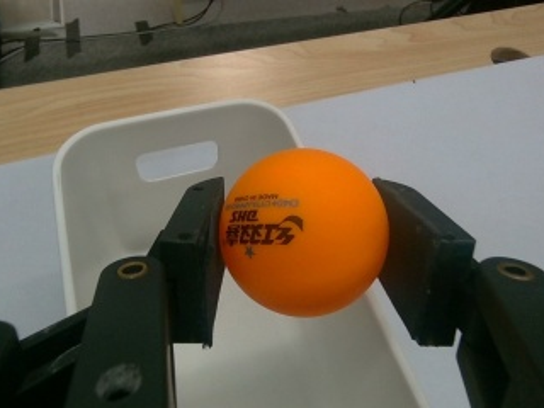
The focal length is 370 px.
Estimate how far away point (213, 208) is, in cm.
9.1
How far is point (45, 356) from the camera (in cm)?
6.4
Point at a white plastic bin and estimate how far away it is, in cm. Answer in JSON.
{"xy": [281, 361], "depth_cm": 20.5}
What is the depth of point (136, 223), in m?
0.210
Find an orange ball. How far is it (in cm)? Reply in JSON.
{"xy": [303, 216], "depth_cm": 8.1}
